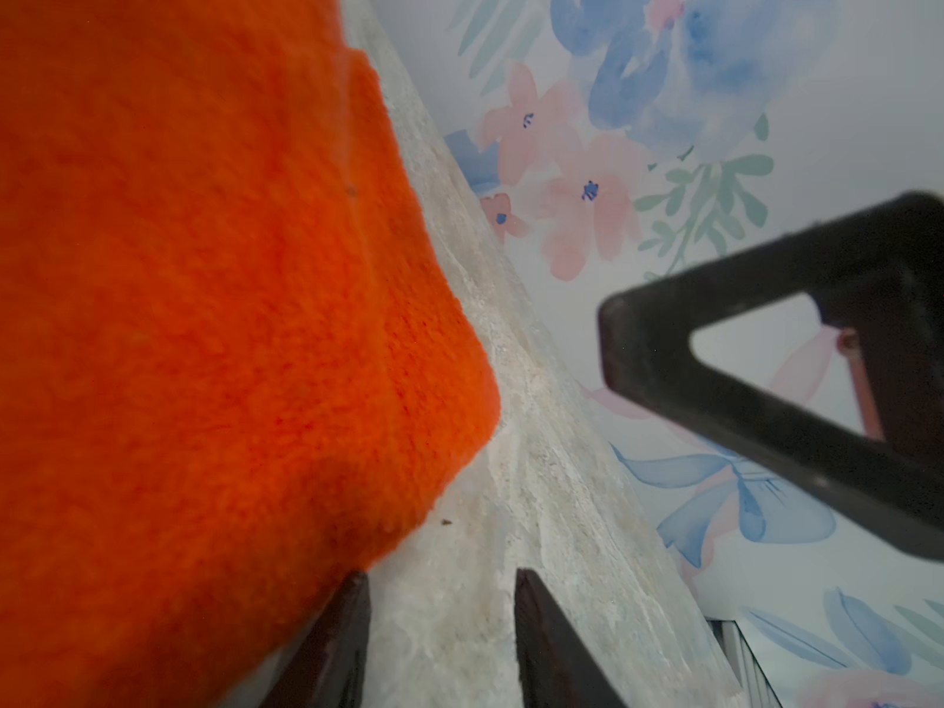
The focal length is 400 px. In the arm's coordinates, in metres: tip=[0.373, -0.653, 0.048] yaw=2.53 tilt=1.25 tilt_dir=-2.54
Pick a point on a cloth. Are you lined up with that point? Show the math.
Cloth: at (131, 306)
Going straight down, the gripper lands at: (378, 596)
Error right in the image: about -0.079 m
Error up in the image: about 0.030 m
Image right, in the arm's axes = (cos(yaw), sin(yaw)) = (cos(2.53), sin(2.53)) = (-0.819, 0.574)
Image up, in the arm's axes = (-sin(yaw), cos(yaw)) = (-0.574, -0.819)
Move = error right * image right + error up * image up = -0.079 * (-0.819, 0.574) + 0.030 * (-0.574, -0.819) = (0.047, -0.070) m
New position = tip + move = (0.373, -0.653) + (0.047, -0.070) = (0.420, -0.723) m
Distance to move = sqrt(0.047^2 + (-0.070)^2) = 0.084 m
Lined up (within 0.02 m)? 0.084 >= 0.02, so no
